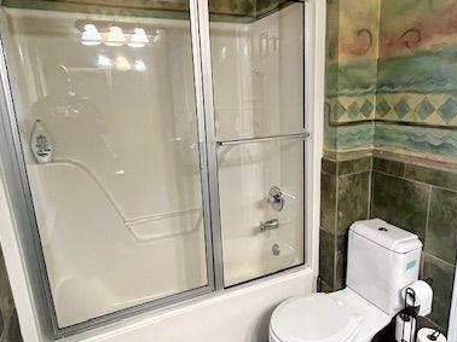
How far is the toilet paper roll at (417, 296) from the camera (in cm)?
147.9
